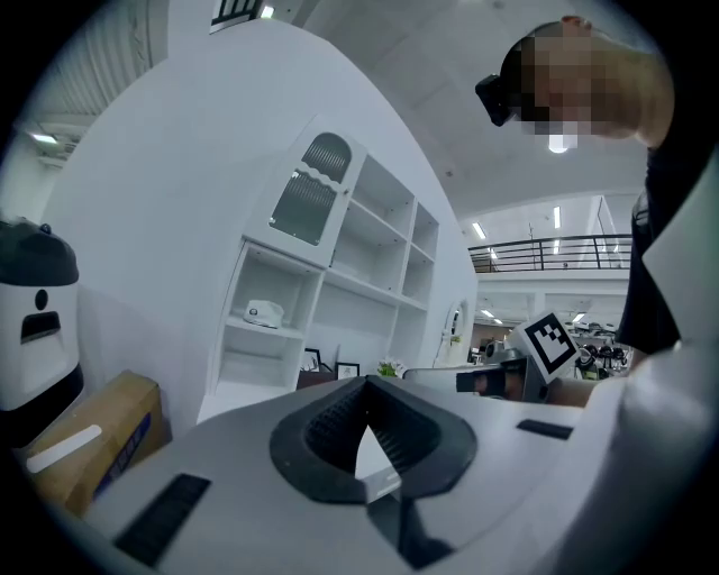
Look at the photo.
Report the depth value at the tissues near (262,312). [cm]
roughly 49.9 cm
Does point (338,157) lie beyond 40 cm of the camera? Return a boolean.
true
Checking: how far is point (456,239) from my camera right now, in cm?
roughly 184.3 cm
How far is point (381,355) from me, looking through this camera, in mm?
roughly 1098 mm
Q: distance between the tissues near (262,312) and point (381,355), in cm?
roughly 83.9 cm
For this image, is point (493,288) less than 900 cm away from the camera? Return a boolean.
true
